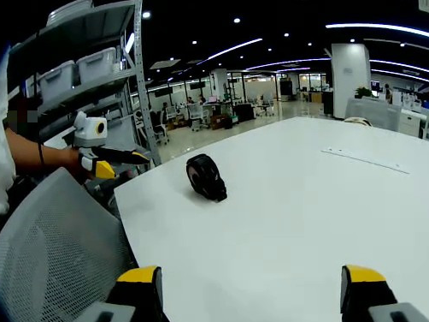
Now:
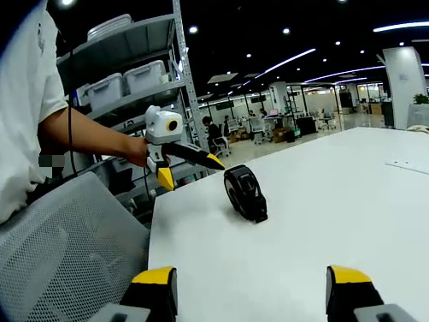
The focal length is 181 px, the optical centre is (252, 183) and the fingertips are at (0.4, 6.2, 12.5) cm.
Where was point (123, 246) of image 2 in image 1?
[95, 236]
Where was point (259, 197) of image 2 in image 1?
[218, 180]
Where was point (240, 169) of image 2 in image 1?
[202, 157]
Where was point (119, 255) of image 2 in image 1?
[91, 245]
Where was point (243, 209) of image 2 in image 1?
[206, 191]
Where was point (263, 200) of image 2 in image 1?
[222, 183]
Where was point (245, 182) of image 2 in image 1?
[208, 168]
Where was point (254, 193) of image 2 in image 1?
[214, 177]
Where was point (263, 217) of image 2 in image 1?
[224, 196]
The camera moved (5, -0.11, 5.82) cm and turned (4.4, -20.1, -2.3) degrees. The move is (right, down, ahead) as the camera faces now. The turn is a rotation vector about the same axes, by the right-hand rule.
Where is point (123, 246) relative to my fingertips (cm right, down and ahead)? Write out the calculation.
Same point in image 1: (95, 236)
Lens distortion: too large to triangulate
Estimated depth ≈ 23.9 cm
Right of the camera ≈ -22.1 cm
Down from the camera ≈ 10.7 cm
Offset = (right, down, depth) - fingertips = (-22.1, 10.7, 23.9) - (0.4, 6.2, 12.5) = (-22.5, 4.5, 11.4) cm
Would the fingertips close on that exact spot? no
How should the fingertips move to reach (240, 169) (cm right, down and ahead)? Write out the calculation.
Same point in image 1: (202, 157)
Lens distortion: too large to triangulate
Estimated depth ≈ 31.8 cm
Right of the camera = (x - centre x) · depth / focal length = (240 - 252) · 31.8 / 181 = -2.1 cm
Down from the camera = (y - centre y) · depth / focal length = (169 - 183) · 31.8 / 181 = -2.5 cm
Offset = (right, down, depth) - fingertips = (-2.1, -2.5, 31.8) - (0.4, 6.2, 12.5) = (-2.5, -8.7, 19.3) cm
Would the fingertips close on that exact spot? no
